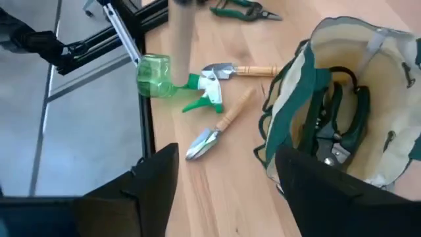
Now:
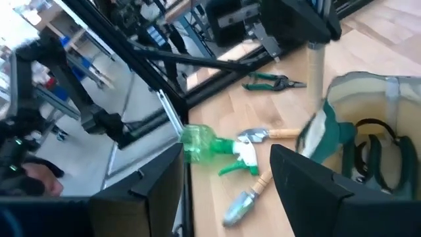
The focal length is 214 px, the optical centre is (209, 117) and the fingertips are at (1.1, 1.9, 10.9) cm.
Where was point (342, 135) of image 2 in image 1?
[317, 83]
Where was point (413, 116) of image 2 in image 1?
[382, 69]
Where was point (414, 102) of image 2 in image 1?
[389, 56]
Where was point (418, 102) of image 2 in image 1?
[394, 57]
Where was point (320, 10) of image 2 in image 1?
out of view
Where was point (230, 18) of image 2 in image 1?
out of view
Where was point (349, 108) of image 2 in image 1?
[327, 54]
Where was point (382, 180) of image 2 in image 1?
[336, 125]
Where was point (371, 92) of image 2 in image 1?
[354, 40]
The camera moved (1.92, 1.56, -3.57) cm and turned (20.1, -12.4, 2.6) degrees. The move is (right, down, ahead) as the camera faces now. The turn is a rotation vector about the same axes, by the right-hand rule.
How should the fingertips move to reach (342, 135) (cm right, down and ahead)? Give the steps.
Same point in image 1: (317, 83)
Lens distortion: small
Without the rotation = (317, 83) rotated by (-20.1, 12.4, -2.6) degrees = (384, 153)
Shift in x = 384 - 342 = 42 px
Pixels from centre = 384 - 209 = 175 px
Depth = (focal length * move right - pixels from centre * move ahead) / shift = (214 * 1.92 - 175 * (-3.57)) / 42 = (410.88 - (-624.75)) / 42 = 1035.63 / 42 = 24.7 cm
Right of the camera = (x - centre x) * depth / focal length = (342 - 209) * 24.7 / 214 = 15.4 cm
Down from the camera = (y - centre y) * depth / focal length = (135 - 117) * 24.7 / 214 = 2.1 cm
Offset = (right, down, depth) - fingertips = (15.4, 2.1, 24.7) - (1.1, 1.9, 10.9) = (14.3, 0.2, 13.8) cm
Is that point where the fingertips would close? no
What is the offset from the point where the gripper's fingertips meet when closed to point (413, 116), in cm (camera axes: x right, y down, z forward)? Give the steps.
Same point in image 1: (382, 69)
Lens distortion: small
Without the rotation = (382, 69) rotated by (-20.1, 12.4, -2.6) degrees = (468, 132)
Shift in x = 468 - 413 = 55 px
Pixels from centre = 468 - 209 = 259 px
Depth = (focal length * move right - pixels from centre * move ahead) / shift = (214 * 1.92 - 259 * (-3.57)) / 55 = (410.88 - (-924.63)) / 55 = 1335.51 / 55 = 24.3 cm
Right of the camera: about 23.4 cm
Down from the camera: about -0.1 cm
Offset = (right, down, depth) - fingertips = (23.4, -0.1, 24.3) - (1.1, 1.9, 10.9) = (22.3, -2.0, 13.4) cm
Is that point where the fingertips would close? no
